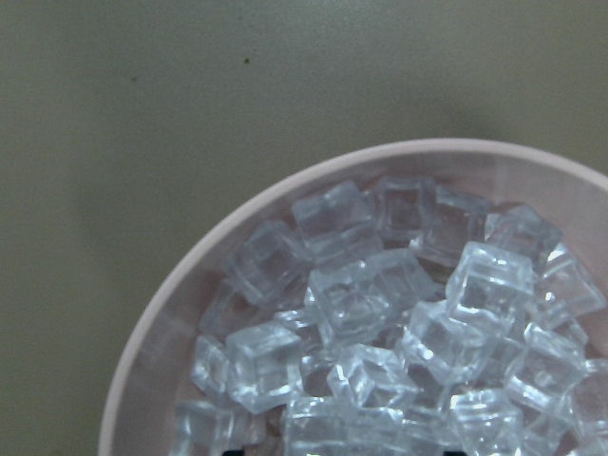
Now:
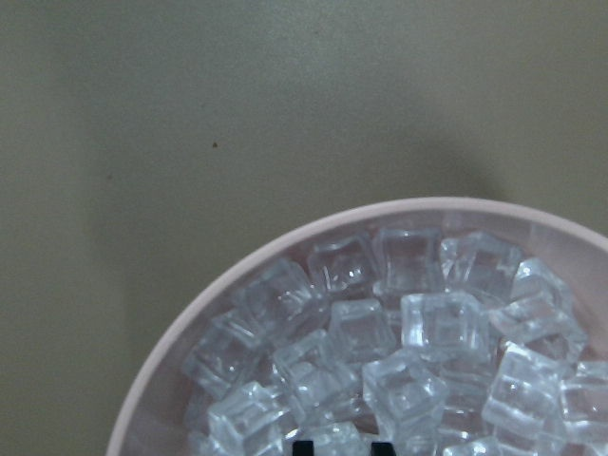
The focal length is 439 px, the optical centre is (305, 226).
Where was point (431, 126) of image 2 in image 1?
[466, 71]
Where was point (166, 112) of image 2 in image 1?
[201, 20]
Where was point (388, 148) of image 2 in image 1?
[420, 87]
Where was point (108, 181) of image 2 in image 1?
[133, 84]
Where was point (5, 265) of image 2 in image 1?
[15, 157]
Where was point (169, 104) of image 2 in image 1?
[205, 11]
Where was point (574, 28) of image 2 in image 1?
out of view
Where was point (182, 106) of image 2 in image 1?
[218, 16]
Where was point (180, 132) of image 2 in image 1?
[213, 43]
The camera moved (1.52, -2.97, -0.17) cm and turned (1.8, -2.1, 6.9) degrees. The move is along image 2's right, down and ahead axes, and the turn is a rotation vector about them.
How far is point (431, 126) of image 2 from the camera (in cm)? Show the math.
Match in image 1: (466, 71)
Lens distortion: small
Without the rotation = (466, 71) rotated by (-1.8, 2.1, -6.9) degrees = (463, 65)
Disparity in y = 65 - 126 = -61 px
Pixels from centre = 65 - 226 = -161 px
Depth = (focal length * move down - pixels from centre * move ahead) / disparity = (439 * (-2.97) - (-161) * (-0.17)) / (-61) = (-1303.83 - 27.37) / (-61) = -1331.2 / (-61) = 21.8 cm
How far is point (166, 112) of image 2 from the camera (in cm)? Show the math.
Match in image 1: (201, 20)
Lens distortion: small
Without the rotation = (201, 20) rotated by (-1.8, 2.1, -6.9) degrees = (197, 51)
Disparity in y = 51 - 112 = -61 px
Pixels from centre = 51 - 226 = -175 px
Depth = (focal length * move down - pixels from centre * move ahead) / disparity = (439 * (-2.97) - (-175) * (-0.17)) / (-61) = (-1303.83 - 29.75) / (-61) = -1333.58 / (-61) = 21.9 cm
